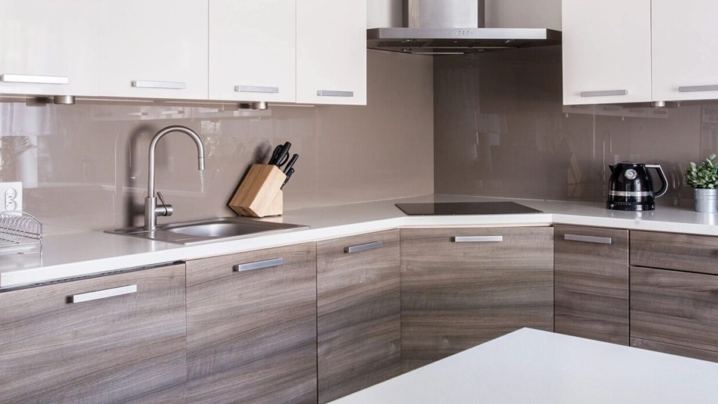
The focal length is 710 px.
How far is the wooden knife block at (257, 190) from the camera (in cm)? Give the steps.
Endpoints: (228, 205), (282, 205)
Actual size ≈ 23.1 cm
Size in the image = 282 - 228 = 54 px
Distance = focal length · actual size / size in the image = 710 · 23.1 / 54 = 303.7 cm
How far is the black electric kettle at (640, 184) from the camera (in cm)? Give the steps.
Endpoints: (608, 187), (668, 187)
Actual size ≈ 26.4 cm
Size in the image = 668 - 608 = 60 px
Distance = focal length · actual size / size in the image = 710 · 26.4 / 60 = 312.4 cm
